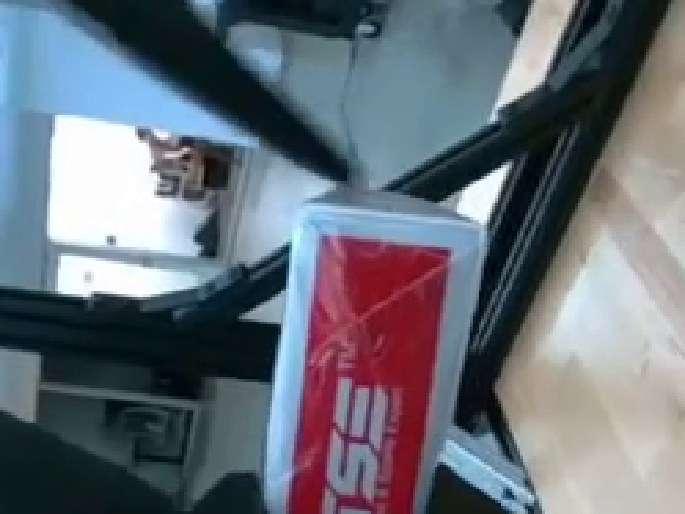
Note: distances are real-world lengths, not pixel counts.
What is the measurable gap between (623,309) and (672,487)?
0.363 ft

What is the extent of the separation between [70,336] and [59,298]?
0.028 m

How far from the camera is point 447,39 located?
337.6 cm

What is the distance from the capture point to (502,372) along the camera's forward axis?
0.653 metres

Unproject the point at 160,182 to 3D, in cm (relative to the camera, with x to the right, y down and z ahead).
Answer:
(-96.4, -38.4, 466.4)

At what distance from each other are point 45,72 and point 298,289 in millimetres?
4923

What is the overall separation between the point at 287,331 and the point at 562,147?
511mm

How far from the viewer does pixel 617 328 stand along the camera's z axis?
1.690 feet

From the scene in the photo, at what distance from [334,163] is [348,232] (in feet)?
0.289

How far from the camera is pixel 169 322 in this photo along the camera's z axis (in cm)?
59.9

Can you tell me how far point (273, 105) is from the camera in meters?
0.171

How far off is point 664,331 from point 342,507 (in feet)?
1.358

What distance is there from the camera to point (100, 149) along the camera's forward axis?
4.607 meters

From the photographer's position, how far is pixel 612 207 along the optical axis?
21.50 inches

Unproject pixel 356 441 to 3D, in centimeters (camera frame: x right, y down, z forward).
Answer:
(0.1, 1.9, 9.1)

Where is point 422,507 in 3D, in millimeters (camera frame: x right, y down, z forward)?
(8, 26, 91)

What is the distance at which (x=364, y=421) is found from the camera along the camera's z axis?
9.1 cm

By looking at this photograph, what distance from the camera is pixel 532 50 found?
2.236ft
